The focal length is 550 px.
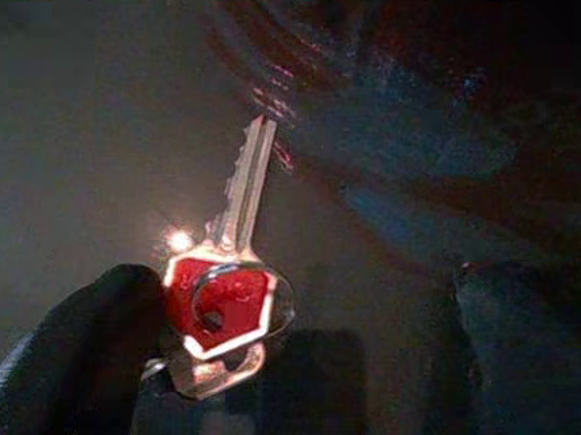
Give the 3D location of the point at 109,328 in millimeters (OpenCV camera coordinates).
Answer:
(-27, 17, 79)

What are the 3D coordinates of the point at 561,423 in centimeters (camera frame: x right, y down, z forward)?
(3.5, 2.7, 7.1)

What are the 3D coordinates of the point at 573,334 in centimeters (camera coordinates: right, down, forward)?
(4.1, 1.7, 8.0)

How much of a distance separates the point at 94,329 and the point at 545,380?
0.210ft

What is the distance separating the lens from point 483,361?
8.5 centimetres

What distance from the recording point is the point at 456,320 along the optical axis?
0.13 m

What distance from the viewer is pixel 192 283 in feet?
0.34

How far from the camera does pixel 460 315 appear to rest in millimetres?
115

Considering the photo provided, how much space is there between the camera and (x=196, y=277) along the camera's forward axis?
0.10 metres

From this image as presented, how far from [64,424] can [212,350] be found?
1.56 inches

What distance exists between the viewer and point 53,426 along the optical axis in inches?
2.36

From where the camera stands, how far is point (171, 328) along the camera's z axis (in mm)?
100

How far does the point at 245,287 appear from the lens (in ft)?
0.34

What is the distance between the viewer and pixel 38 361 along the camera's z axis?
66 mm
